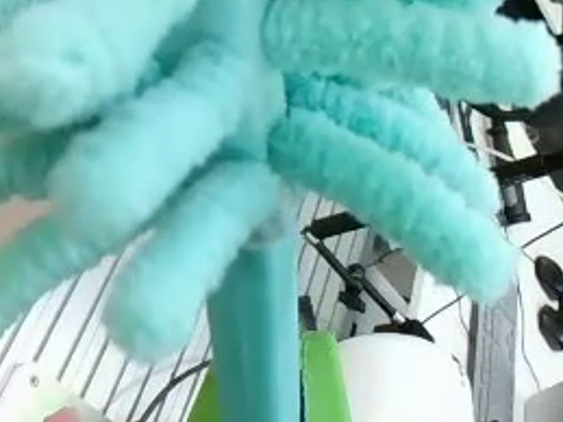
Measured from the camera, is the surface at 468,349 farther than the surface at 146,9? (yes/no) Yes.
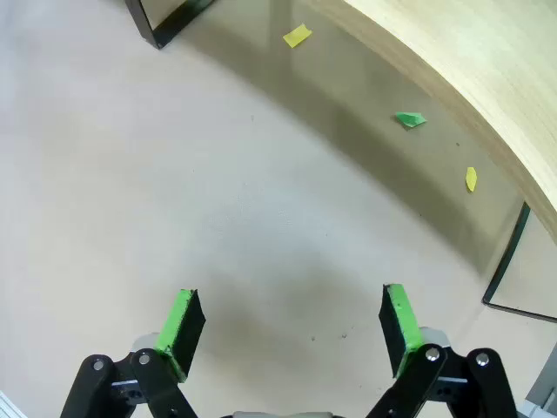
Measured from the camera, is the green scrap seen at 409,119 farther than the surface at 523,165? (yes/no) Yes.
